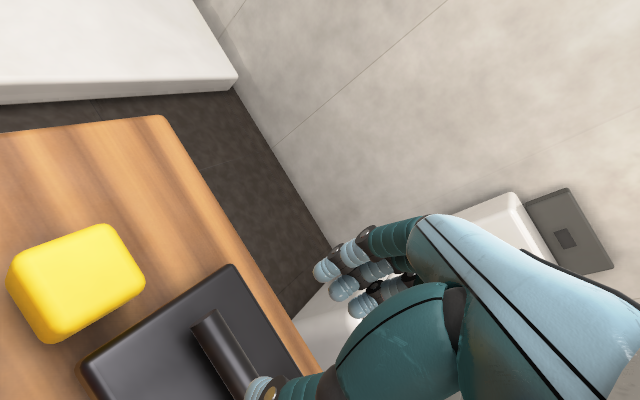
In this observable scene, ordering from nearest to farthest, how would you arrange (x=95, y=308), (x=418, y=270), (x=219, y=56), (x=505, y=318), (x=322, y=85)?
1. (x=505, y=318)
2. (x=418, y=270)
3. (x=95, y=308)
4. (x=322, y=85)
5. (x=219, y=56)

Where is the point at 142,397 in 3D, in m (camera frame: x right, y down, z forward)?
(-0.105, 0.117, 0.186)

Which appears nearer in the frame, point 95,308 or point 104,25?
point 95,308

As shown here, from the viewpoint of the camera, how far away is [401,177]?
52.84 inches

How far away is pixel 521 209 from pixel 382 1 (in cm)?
89.2

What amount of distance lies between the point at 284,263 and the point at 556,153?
1.098 meters

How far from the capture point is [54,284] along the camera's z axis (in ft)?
0.524

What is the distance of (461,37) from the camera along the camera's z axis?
1.071 meters

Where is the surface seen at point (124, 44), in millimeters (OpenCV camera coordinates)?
(-706, -562, 1133)

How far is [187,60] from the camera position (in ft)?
4.335

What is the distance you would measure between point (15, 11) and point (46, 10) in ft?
0.281

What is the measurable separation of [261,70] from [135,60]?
0.558m

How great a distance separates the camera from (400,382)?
7.2cm

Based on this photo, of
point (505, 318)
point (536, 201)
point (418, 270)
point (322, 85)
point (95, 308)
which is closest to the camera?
point (505, 318)

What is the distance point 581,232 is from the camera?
3.408 ft

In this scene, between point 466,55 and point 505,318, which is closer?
point 505,318

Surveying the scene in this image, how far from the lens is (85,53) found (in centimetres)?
101.3

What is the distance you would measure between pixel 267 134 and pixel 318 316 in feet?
3.188

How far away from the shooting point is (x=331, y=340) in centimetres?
98.3

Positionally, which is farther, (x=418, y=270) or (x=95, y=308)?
(x=95, y=308)

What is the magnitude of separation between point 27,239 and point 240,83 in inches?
61.45

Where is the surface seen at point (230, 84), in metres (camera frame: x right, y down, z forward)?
(-0.439, -0.567, 1.538)

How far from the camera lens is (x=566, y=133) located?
1.013 metres
